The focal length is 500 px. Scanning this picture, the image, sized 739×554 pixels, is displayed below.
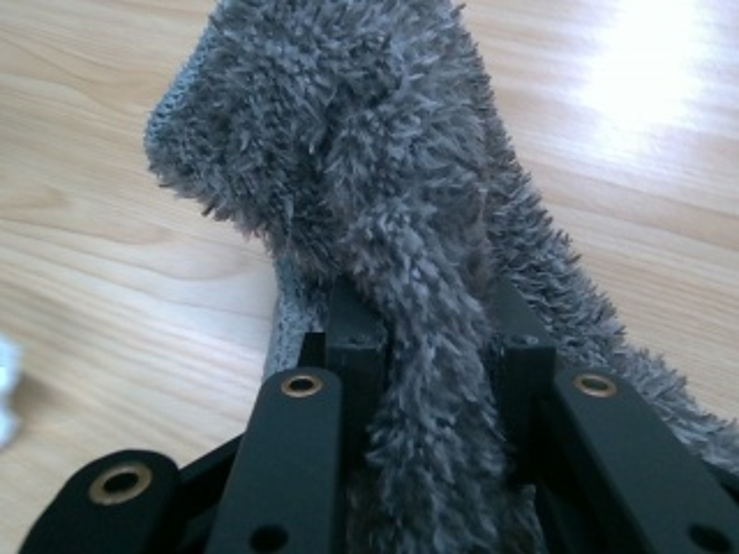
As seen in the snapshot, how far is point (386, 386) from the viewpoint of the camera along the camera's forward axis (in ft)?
0.261

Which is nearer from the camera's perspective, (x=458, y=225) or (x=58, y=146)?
(x=458, y=225)

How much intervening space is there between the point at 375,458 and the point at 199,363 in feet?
0.283

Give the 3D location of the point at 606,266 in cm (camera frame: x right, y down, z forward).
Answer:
(7.1, -0.3, 14.9)

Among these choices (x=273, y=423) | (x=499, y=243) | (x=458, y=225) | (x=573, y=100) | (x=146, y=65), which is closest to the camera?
(x=273, y=423)

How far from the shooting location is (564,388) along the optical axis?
0.070m

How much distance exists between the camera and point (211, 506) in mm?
64

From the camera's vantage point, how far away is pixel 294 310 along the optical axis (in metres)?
0.119

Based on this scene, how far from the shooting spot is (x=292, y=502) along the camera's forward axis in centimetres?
5.1

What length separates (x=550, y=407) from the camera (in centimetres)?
7.1

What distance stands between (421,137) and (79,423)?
12.5 centimetres

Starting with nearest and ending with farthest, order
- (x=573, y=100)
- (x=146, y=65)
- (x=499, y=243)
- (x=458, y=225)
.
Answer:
(x=458, y=225) < (x=499, y=243) < (x=573, y=100) < (x=146, y=65)

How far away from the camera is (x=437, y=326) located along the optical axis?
7.8 centimetres

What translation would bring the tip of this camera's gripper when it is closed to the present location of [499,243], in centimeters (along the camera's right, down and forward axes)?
(2.2, -1.5, 1.5)

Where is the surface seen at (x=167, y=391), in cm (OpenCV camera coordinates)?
(-5.8, 3.3, 14.4)

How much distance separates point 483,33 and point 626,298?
5.08 inches

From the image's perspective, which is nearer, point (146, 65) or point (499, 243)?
point (499, 243)

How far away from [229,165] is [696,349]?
12.8 centimetres

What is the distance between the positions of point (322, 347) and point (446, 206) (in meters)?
0.032

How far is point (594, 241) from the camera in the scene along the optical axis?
15.4cm

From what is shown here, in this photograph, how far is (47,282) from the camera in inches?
6.62

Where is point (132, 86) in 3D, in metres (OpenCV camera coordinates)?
(-0.101, -0.081, 0.215)

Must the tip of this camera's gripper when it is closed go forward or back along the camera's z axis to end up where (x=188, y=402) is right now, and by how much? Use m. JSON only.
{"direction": "forward", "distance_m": 0.029}

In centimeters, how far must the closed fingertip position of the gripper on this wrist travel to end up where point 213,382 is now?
6.8

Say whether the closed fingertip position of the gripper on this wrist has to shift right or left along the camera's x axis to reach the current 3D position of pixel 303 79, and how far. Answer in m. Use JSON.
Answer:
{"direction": "left", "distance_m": 0.023}

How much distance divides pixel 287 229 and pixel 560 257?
0.071 m

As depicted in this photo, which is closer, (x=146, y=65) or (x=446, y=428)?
(x=446, y=428)
